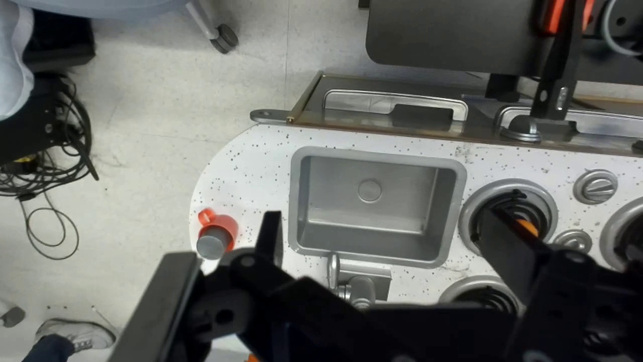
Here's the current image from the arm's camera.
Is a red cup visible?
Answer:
Yes
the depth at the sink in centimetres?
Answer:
63.5 centimeters
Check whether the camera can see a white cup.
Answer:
No
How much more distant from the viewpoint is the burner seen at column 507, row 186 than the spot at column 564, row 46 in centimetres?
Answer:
22.7 centimeters
